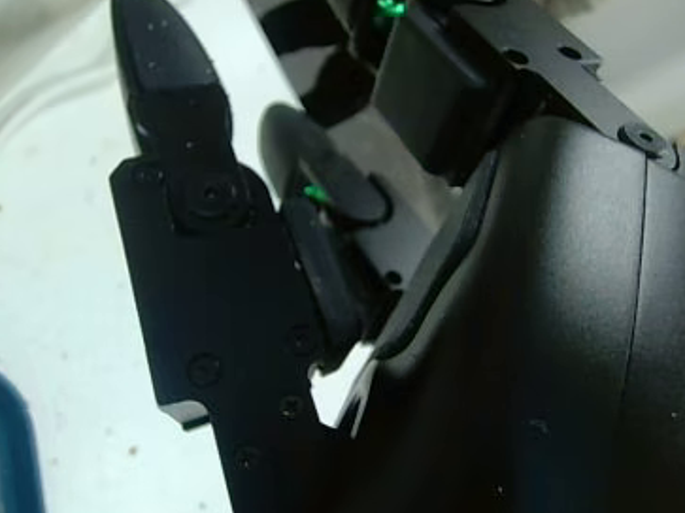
**How big is the depth gap between the surface at (12, 146) and the surface at (570, 444), in centimeters?**
21.6 centimeters

**How big is the depth gap between the surface at (21, 366) and the surface at (165, 368), in centimeters?**
17.0 centimeters

**How big is the depth gap between the surface at (146, 438) and the surface at (542, 376), in centimeters?**
21.7 centimeters

**How far away does the surface at (451, 506) sit from the point where this was shot, in centimeters?**
6.1 centimeters

**what is distance between the surface at (12, 146) and the surface at (451, 506)
In centimeters, please.**
28.7 centimeters

**Taking depth into account, what's the distance between the surface at (542, 376) and the surface at (570, 444), in centimeters?**
0.8 centimeters

